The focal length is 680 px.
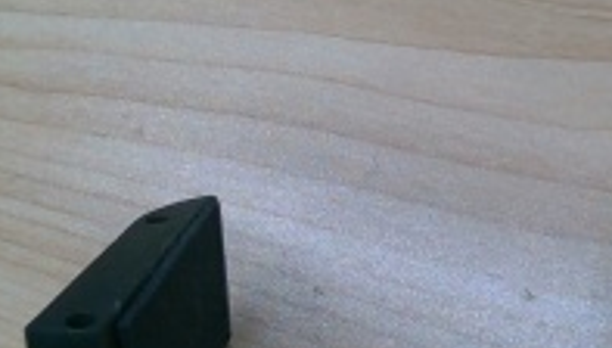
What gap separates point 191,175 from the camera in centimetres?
16.2

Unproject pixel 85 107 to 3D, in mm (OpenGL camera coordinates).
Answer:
(-53, 16, -176)

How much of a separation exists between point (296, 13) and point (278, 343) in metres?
0.086

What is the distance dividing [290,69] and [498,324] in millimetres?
80

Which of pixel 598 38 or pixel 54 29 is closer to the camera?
pixel 598 38

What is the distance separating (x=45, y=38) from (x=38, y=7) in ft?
0.036

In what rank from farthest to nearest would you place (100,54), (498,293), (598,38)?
(100,54) > (598,38) > (498,293)

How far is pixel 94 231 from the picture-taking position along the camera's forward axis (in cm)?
16.0

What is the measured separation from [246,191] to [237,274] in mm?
20

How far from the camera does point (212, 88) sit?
17.3 centimetres

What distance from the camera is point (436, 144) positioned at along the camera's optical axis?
15.6cm

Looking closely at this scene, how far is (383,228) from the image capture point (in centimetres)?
14.8

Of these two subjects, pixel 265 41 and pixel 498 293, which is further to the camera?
pixel 265 41

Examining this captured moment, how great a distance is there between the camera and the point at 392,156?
156 millimetres

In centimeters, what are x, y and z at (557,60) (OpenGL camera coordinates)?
(6.2, 2.8, -16.1)

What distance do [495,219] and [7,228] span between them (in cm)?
11.0

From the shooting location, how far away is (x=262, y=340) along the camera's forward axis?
5.57 inches

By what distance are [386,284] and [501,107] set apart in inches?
2.03

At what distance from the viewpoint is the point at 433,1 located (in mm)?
175

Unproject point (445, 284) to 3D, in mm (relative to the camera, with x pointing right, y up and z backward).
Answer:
(30, -23, -140)

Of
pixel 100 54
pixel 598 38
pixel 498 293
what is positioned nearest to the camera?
pixel 498 293

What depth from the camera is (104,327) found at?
7.2cm
